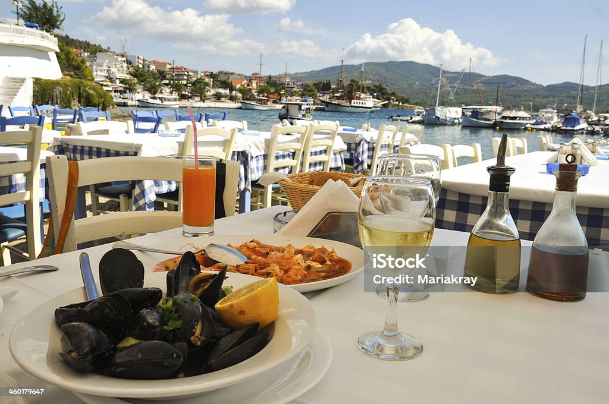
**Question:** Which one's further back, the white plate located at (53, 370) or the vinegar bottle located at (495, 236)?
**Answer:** vinegar bottle

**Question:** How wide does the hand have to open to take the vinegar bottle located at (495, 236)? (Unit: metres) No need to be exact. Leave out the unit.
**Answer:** 0.06

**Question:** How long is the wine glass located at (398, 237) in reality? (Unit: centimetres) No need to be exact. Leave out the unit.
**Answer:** 18

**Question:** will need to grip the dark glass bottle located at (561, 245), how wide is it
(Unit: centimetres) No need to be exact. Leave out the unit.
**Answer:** 7

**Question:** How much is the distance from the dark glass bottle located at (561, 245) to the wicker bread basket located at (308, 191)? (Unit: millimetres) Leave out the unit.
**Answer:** 456

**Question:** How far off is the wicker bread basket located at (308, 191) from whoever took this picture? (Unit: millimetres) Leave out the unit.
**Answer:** 1153

